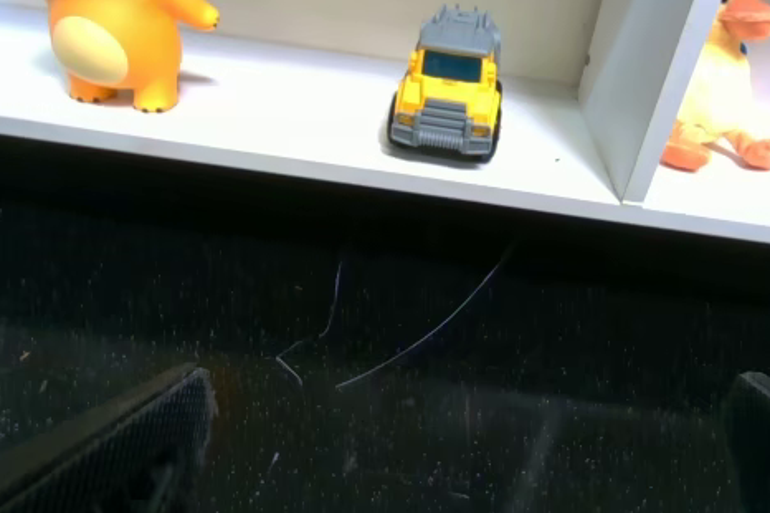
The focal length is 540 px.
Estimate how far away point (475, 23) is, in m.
0.326
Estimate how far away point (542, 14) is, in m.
0.445
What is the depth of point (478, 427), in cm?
27.8
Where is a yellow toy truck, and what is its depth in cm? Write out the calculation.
Location: (448, 83)
Endpoints: (405, 71), (501, 91)
Size in the image = sqrt((501 - 405)**2 + (91 - 71)**2) = 98 px
Actual size ~ 5.7 cm
Distance = focal length * actual size / size in the image = 540 * 5.7 / 98 = 31.4 cm
